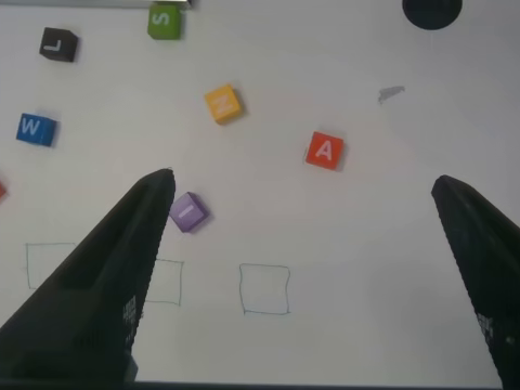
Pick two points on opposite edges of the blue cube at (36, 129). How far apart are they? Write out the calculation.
Physical size: about 3.0 cm
Edges: (33, 143), (39, 116)
Apparent size = sqrt((39 - 33)^2 + (143 - 116)^2) = 28 px
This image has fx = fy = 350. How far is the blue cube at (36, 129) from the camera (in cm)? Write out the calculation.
Distance from the camera = focal length * physical size / apparent size = 350 * 3.0 / 28 = 37.5 cm
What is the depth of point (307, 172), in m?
0.356
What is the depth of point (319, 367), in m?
0.342
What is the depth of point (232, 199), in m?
0.361
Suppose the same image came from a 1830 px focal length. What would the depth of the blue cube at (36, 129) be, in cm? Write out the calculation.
Distance from the camera = focal length * physical size / apparent size = 1830 * 3.0 / 28 = 196.1 cm
